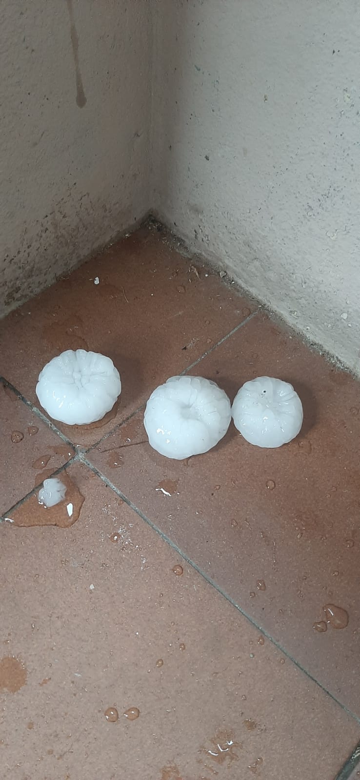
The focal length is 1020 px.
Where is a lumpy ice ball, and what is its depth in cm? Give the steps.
Location: (187, 417)
Opposite edges: (148, 439), (226, 394)
Apparent size = √((226 - 148)² + (439 - 394)²) = 90 px
Real size ≈ 6.5 cm
Distance = focal length × real size / apparent size = 1020 × 6.5 / 90 = 73.7 cm
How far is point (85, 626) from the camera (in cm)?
68.9
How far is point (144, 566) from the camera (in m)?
0.71
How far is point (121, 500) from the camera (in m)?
0.74
